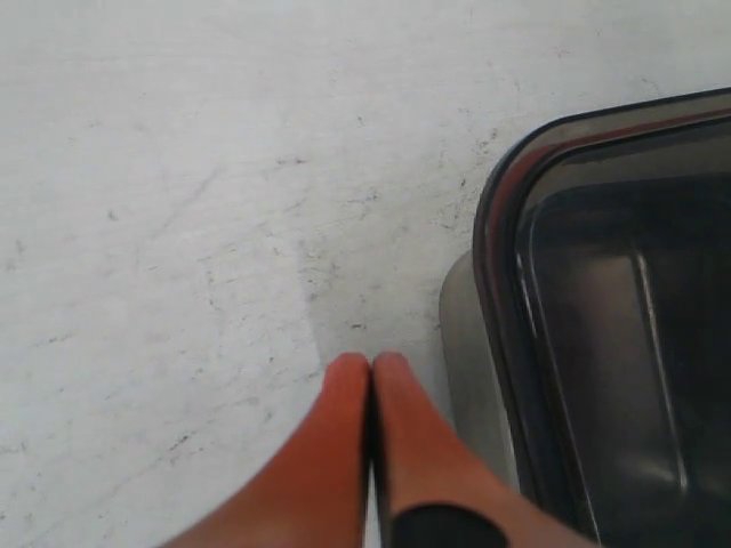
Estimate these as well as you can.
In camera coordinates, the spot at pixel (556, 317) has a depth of 234mm.
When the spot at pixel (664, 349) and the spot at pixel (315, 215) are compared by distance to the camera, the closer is the spot at pixel (315, 215).
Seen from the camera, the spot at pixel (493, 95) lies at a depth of 249mm.
